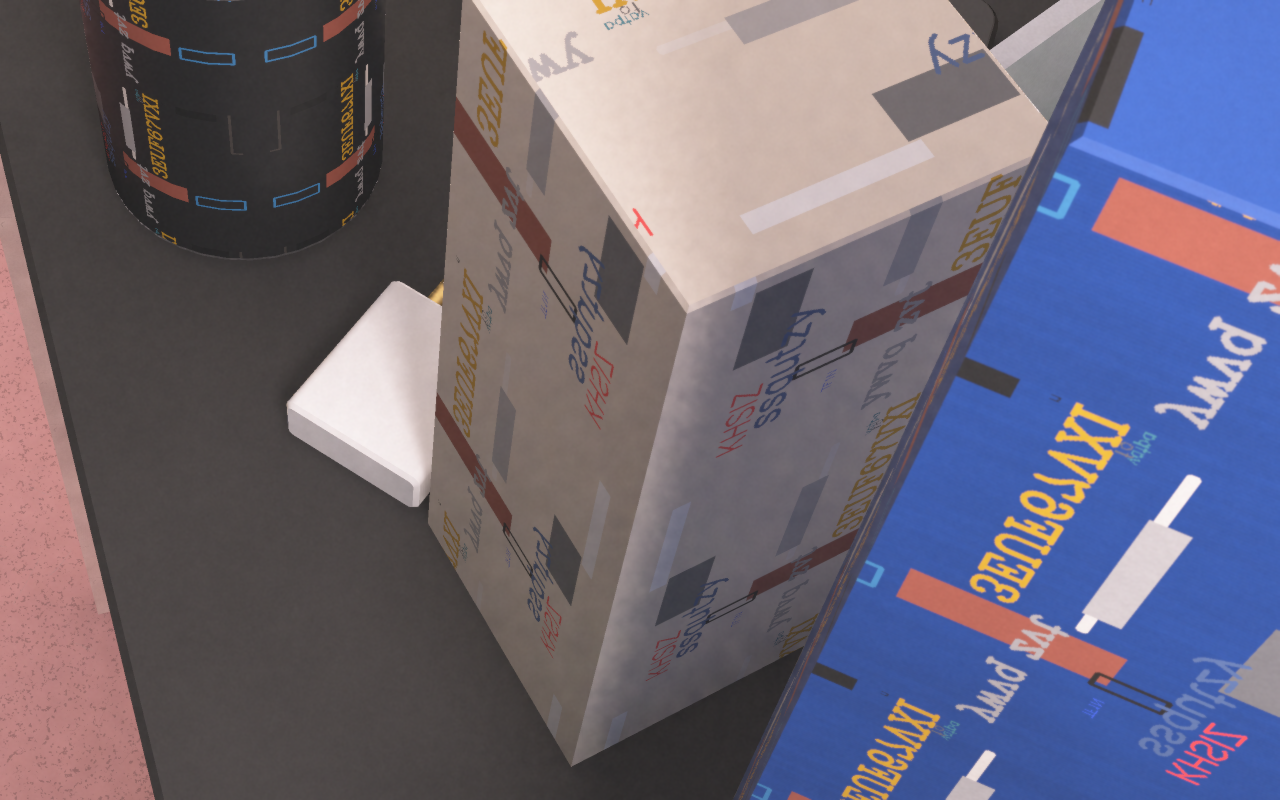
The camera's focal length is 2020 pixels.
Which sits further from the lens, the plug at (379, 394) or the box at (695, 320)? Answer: the plug
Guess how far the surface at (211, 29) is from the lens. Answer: around 45.4 centimetres
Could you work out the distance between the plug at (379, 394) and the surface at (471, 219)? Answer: around 13.2 centimetres
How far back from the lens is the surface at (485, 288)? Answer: around 38.9 centimetres
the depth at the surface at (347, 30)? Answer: around 47.6 centimetres
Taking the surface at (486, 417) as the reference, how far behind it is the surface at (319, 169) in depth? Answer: around 8.8 centimetres
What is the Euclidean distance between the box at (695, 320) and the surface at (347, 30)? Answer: around 19.6 centimetres
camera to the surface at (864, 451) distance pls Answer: around 40.4 centimetres
